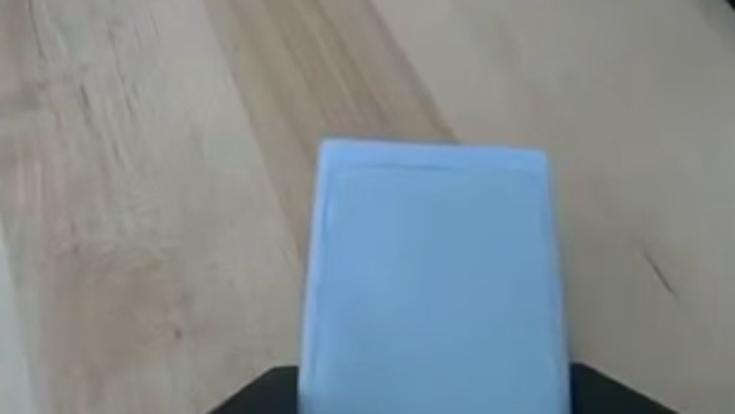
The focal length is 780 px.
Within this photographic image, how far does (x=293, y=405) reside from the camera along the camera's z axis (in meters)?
0.091

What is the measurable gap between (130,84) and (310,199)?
42 millimetres

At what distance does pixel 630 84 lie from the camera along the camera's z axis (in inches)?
5.67

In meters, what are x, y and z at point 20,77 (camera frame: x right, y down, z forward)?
(-0.064, -0.024, 0.143)

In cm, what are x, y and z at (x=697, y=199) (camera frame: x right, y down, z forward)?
(5.5, -0.1, 13.0)

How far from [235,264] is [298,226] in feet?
0.039

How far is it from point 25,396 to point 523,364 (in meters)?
0.071

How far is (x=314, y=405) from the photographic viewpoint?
0.094 metres

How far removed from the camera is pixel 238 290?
0.395 feet

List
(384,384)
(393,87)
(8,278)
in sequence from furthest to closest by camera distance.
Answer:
(393,87) > (8,278) > (384,384)

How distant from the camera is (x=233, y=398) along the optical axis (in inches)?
3.54

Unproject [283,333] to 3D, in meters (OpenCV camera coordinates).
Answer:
(-0.013, 0.019, 0.117)

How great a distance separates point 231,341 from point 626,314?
6.0 centimetres

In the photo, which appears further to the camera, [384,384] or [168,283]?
[168,283]

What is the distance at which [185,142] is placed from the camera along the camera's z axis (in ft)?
0.445

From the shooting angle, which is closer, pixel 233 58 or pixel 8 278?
pixel 8 278

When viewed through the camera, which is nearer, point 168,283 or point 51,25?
point 168,283

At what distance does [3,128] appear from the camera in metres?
0.137

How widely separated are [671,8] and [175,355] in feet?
0.376

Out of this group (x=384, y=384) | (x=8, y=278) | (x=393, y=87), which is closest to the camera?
(x=384, y=384)

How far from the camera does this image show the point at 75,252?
0.405 ft

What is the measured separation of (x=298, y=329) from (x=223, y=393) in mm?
15

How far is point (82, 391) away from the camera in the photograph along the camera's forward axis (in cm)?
11.1
